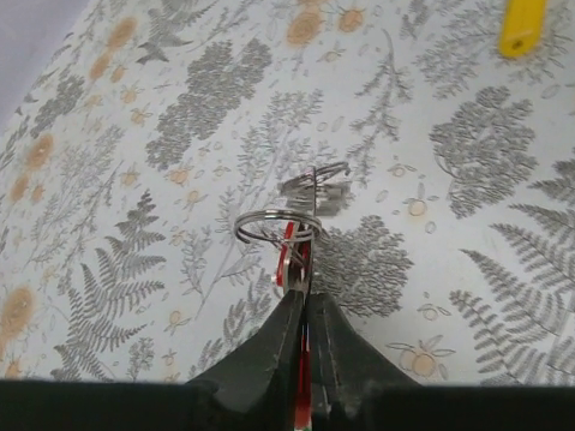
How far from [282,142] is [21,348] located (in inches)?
10.73

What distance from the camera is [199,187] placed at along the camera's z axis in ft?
1.123

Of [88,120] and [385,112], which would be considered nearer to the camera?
[385,112]

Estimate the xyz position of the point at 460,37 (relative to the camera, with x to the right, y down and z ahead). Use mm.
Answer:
(101, -104, 273)

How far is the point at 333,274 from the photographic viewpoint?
0.256m

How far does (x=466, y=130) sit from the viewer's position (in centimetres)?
24.8

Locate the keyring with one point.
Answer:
[279,227]

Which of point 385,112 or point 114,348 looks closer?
point 385,112

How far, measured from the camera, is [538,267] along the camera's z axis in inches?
7.94

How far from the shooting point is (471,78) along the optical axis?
25.8cm

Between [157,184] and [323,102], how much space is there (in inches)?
5.75

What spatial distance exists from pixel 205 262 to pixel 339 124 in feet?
0.407

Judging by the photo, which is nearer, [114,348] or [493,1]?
[493,1]

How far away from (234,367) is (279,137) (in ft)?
0.813

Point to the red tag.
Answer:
(286, 257)

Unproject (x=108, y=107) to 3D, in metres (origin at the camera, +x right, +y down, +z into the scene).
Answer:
(-0.167, -0.101, 0.454)

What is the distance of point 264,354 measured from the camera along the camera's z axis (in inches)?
3.61

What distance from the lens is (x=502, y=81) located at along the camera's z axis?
24.7cm

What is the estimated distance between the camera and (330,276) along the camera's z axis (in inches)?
10.08
